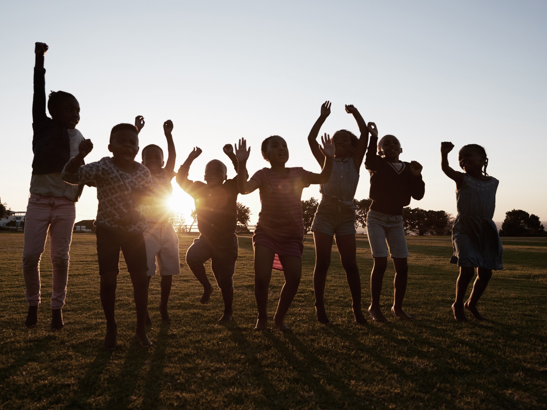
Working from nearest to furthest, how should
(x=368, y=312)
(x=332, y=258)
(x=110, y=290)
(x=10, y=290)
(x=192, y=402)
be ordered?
1. (x=192, y=402)
2. (x=110, y=290)
3. (x=368, y=312)
4. (x=10, y=290)
5. (x=332, y=258)

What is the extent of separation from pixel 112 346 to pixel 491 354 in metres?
3.20

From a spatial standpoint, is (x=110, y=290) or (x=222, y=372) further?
(x=110, y=290)

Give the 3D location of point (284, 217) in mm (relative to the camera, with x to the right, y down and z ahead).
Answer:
(117, 138, 4439)

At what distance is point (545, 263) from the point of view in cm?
1423

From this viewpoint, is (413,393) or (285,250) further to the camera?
(285,250)

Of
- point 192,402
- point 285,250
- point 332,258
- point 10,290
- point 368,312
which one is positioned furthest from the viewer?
point 332,258

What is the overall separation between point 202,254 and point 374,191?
7.61ft

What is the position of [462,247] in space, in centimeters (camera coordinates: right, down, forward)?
(229, 52, 503)

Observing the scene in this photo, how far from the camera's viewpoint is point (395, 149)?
533cm

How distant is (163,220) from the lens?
478cm

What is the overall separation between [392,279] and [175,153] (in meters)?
6.18

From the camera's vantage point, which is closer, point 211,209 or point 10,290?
point 211,209

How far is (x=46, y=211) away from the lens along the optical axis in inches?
164

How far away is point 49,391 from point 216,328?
190 cm

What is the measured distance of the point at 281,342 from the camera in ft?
12.3

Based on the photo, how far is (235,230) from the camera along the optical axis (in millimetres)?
5086

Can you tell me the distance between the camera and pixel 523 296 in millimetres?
6828

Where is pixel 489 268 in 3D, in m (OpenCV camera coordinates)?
(2.59, 0.77, 4.99)

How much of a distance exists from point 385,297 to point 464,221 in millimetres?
2004

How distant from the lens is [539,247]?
2615cm

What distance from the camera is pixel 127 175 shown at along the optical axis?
368 centimetres

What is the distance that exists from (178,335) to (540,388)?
296 cm
